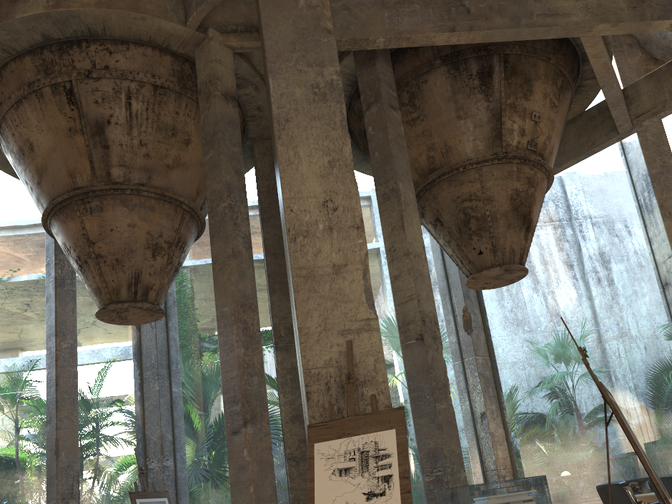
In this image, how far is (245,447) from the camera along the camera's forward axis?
5702 mm

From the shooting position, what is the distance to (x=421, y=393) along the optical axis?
6.10 meters

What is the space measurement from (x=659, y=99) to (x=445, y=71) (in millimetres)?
3373

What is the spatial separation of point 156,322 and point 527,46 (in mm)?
6805

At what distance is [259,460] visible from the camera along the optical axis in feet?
18.8

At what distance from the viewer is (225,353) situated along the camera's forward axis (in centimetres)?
619

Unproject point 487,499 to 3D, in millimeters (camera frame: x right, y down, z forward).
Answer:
(6803, 10998, 26792)

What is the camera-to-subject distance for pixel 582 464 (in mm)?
41325

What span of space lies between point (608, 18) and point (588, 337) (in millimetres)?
47239

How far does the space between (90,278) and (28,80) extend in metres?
2.29

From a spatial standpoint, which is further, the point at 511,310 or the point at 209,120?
the point at 511,310

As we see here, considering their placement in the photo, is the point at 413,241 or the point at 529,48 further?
the point at 529,48

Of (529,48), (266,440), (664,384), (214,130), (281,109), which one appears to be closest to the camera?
(281,109)

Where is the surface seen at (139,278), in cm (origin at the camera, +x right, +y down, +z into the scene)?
(-235, 32, 758)

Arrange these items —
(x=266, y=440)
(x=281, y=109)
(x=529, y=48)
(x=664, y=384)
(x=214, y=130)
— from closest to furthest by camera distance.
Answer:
(x=281, y=109)
(x=266, y=440)
(x=214, y=130)
(x=529, y=48)
(x=664, y=384)

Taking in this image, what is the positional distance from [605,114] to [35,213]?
2054 cm

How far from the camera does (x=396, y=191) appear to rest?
6.93m

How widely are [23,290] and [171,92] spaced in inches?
1558

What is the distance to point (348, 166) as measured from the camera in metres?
5.33

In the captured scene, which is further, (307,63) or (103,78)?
(103,78)

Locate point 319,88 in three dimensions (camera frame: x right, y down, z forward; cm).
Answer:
(-14, -138, 562)

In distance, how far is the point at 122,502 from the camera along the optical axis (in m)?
34.1

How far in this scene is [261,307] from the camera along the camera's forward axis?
159ft
